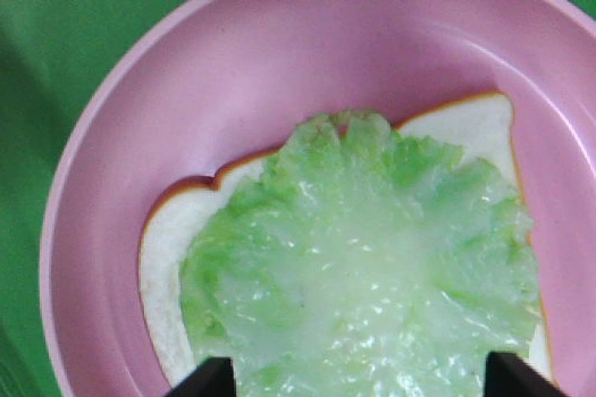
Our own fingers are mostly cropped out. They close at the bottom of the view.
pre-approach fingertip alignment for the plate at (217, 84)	left by 0.044 m and up by 0.057 m
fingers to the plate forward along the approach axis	0.088 m
